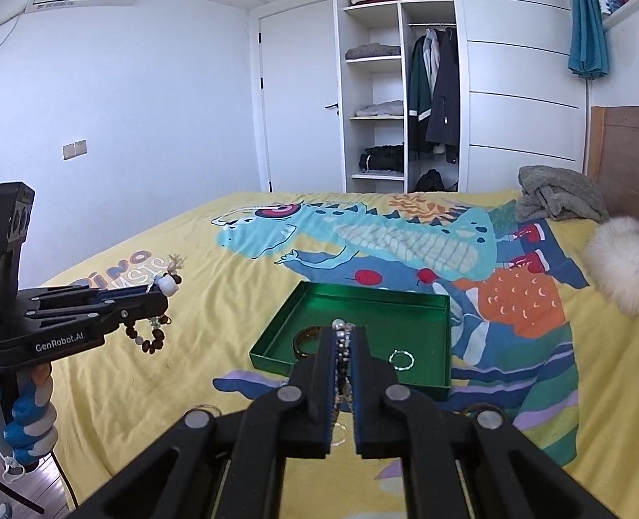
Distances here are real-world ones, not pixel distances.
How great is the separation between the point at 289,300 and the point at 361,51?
1.657 meters

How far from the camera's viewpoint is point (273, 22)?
206.5cm

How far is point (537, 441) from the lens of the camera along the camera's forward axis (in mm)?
225

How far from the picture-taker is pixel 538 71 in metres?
0.996

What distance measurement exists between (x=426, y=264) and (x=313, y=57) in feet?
7.288

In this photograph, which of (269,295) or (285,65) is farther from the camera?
(285,65)

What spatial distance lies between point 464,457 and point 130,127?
7.380 feet

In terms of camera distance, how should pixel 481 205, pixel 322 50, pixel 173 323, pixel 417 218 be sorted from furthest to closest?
pixel 322 50 > pixel 481 205 > pixel 417 218 > pixel 173 323

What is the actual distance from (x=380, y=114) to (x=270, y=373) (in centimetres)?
166.4

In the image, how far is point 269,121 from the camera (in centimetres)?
254.9

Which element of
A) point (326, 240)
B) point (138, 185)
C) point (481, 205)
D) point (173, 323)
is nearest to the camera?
point (173, 323)

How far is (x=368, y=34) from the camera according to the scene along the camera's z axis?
1.710 m

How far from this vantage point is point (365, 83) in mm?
1836

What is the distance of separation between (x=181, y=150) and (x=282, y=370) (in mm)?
2139

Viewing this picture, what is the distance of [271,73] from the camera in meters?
2.319

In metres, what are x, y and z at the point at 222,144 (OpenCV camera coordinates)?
(-0.852, -0.986, 2.366)

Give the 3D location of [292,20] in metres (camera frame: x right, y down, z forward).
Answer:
(-0.285, -2.068, 1.985)

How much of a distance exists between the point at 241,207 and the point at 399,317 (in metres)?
1.008

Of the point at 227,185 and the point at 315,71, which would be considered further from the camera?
the point at 227,185

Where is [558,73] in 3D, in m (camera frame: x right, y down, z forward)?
(1.207, -0.970, 0.938)

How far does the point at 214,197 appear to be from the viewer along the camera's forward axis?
241.9cm

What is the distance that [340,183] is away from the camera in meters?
2.484
